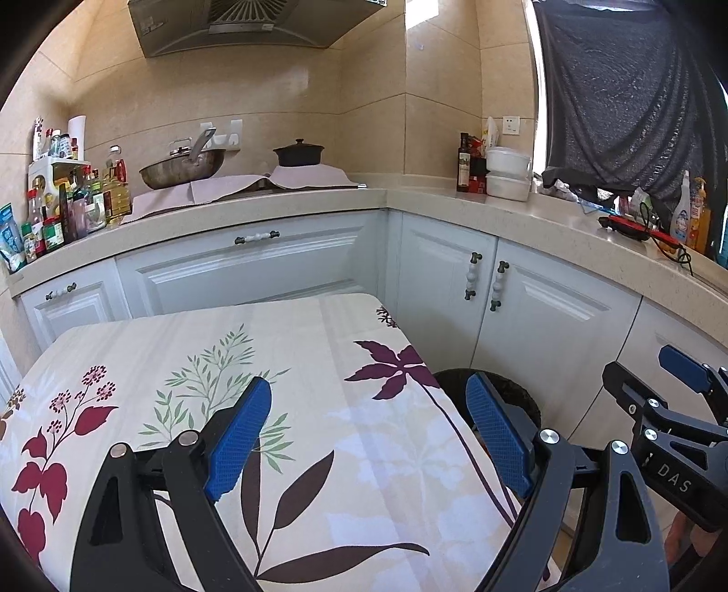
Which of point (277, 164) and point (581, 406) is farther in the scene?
point (277, 164)

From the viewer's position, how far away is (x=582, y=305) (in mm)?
419

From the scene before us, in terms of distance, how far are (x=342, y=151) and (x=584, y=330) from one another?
1240 millimetres

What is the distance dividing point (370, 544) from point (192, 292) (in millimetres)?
693

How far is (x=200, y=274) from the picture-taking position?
622 mm

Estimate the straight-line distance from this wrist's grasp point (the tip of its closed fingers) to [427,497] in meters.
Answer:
0.15

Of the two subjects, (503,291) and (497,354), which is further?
(497,354)

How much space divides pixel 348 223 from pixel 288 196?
0.687ft

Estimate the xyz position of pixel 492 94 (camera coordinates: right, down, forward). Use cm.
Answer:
(55.3, -93.8, 88.0)

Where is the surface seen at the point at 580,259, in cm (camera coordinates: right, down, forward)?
(37.3, -8.0, 38.0)

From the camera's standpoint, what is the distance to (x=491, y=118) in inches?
34.86

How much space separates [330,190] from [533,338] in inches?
24.94

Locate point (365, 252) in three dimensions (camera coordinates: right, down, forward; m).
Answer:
(-0.007, -0.168, 0.880)

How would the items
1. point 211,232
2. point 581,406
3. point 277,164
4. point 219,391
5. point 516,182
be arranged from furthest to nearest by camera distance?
point 277,164, point 516,182, point 211,232, point 581,406, point 219,391

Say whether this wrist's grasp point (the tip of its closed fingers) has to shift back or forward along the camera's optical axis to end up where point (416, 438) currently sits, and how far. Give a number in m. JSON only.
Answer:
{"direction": "forward", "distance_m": 0.117}

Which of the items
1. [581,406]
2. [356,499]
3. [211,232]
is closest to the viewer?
[356,499]

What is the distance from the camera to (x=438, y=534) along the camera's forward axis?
0.16 metres

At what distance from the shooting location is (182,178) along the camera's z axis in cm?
64.5

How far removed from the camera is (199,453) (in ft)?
0.20

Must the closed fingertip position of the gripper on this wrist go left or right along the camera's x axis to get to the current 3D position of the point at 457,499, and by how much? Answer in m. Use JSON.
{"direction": "right", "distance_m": 0.076}

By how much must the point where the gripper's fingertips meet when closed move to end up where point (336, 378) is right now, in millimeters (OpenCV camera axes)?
(-38, 53, 195)

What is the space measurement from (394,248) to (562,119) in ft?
3.03

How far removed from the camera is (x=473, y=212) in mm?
562

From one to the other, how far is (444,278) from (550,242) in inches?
13.12

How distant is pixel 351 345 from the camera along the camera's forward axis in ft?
1.28

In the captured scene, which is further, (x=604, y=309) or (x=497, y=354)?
(x=497, y=354)

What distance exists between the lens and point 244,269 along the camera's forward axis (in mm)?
685
